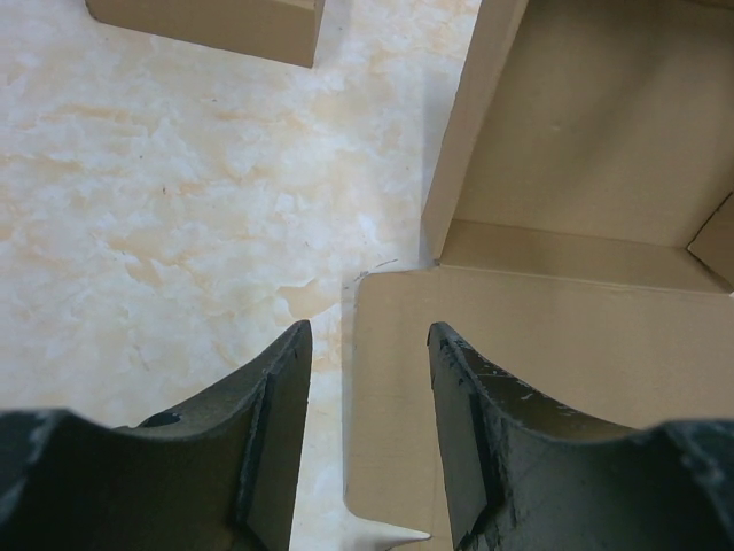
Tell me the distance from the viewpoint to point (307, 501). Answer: approximately 28.1 cm
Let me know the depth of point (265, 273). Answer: approximately 32.6 cm
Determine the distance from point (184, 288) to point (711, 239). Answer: approximately 42.5 cm
